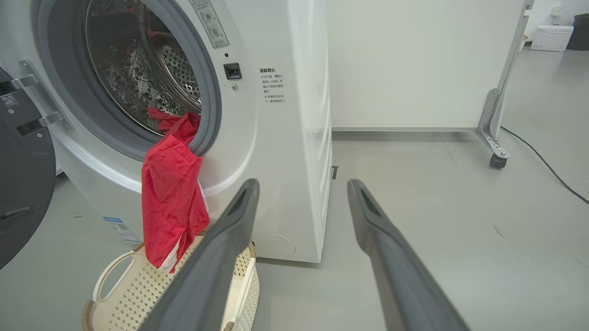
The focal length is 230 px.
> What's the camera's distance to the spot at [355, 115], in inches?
36.5 inches
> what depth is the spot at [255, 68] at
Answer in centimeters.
28.9 centimeters
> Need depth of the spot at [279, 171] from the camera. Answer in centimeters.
38.7 centimeters
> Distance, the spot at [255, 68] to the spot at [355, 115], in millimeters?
719 millimeters
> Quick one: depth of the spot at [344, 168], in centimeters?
87.9 centimeters
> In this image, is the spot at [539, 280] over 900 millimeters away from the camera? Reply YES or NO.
NO
